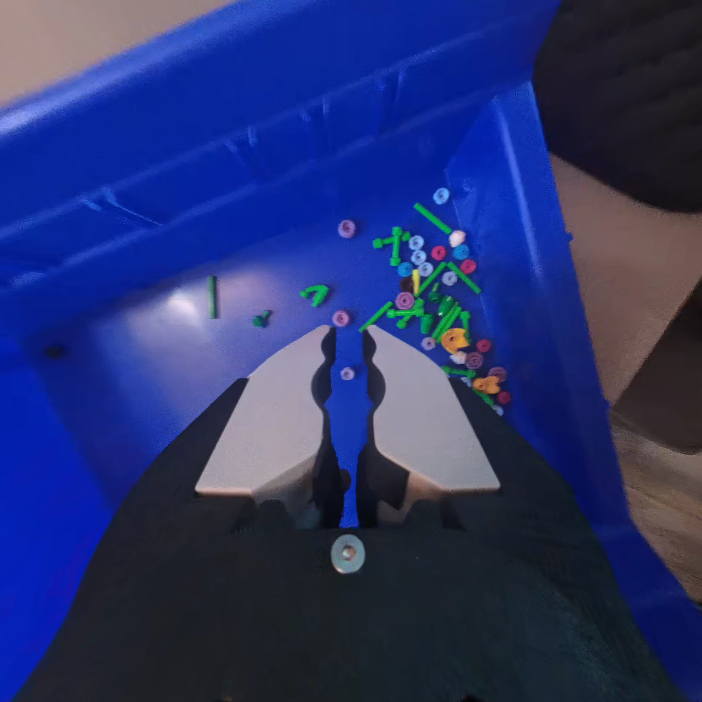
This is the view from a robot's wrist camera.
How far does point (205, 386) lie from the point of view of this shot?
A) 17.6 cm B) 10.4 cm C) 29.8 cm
A)
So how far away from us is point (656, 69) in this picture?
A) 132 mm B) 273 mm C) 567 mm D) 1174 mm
A)
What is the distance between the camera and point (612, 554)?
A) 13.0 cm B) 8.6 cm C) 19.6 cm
A)
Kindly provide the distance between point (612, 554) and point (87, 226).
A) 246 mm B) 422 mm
A)
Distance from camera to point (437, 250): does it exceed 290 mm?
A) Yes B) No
B)
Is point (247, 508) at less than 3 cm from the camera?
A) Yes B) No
B)
